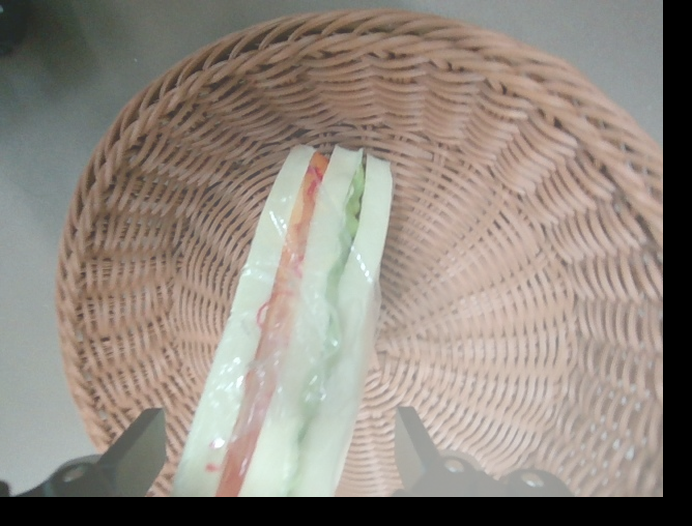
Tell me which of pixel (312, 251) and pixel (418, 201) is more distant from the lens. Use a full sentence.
Of pixel (312, 251) and pixel (418, 201), the one farther from the camera is pixel (418, 201).
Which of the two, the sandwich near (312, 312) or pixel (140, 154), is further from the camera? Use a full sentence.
Of the sandwich near (312, 312) and pixel (140, 154), the camera is farther from pixel (140, 154).
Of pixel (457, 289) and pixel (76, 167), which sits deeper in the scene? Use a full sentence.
Comparing pixel (76, 167) and pixel (457, 289), the more distant object is pixel (76, 167).
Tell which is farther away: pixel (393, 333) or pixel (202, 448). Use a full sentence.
Between pixel (393, 333) and pixel (202, 448), the more distant from the lens is pixel (393, 333).
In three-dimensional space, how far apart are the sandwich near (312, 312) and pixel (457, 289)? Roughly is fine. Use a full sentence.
The estimated distance from pixel (457, 289) to the sandwich near (312, 312) is 8 cm.
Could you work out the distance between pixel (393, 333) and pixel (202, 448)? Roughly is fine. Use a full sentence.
The distance separating pixel (393, 333) and pixel (202, 448) is roughly 11 cm.
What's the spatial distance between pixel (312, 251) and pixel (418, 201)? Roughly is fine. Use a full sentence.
Measured point to point, pixel (312, 251) and pixel (418, 201) are 6 cm apart.
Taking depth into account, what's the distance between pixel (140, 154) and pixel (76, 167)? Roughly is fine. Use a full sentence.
Pixel (140, 154) and pixel (76, 167) sit about 10 cm from each other.
